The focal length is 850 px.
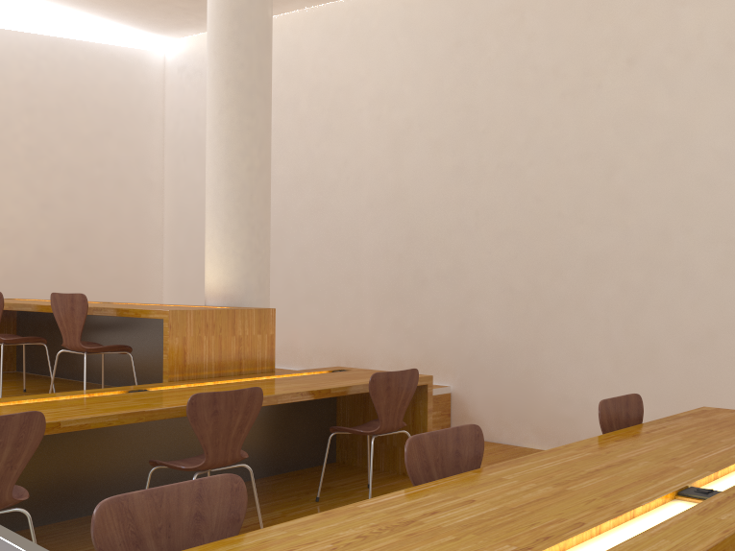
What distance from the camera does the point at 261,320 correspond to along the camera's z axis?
16.4 ft

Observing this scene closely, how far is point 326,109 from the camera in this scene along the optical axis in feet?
24.0

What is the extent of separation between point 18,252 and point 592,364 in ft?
16.8

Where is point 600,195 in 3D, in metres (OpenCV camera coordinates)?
(1.54, -0.53, 5.62)

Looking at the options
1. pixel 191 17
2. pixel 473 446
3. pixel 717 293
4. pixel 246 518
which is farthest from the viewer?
pixel 191 17

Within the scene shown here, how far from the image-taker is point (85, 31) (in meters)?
8.32

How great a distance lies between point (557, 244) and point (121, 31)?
16.7 feet

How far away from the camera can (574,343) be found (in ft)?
18.8

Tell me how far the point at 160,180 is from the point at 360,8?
2.97 metres

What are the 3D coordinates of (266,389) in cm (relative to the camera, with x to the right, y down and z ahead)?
(-50, 57, 422)

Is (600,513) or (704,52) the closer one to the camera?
(600,513)

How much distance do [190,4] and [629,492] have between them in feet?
21.3

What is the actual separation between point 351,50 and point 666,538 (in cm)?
594

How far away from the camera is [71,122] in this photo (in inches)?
318

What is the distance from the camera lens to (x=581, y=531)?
1.80 m

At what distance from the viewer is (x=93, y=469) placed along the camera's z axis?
4117 mm

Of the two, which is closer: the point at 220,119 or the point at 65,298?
the point at 65,298

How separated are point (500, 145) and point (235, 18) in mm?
2035

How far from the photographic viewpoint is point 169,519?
180 cm

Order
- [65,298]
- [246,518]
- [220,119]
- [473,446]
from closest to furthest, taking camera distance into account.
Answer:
[473,446]
[246,518]
[65,298]
[220,119]

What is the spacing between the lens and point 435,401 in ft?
20.5

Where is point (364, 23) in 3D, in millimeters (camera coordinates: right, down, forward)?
(-23, -2065, 7031)

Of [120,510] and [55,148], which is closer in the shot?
[120,510]
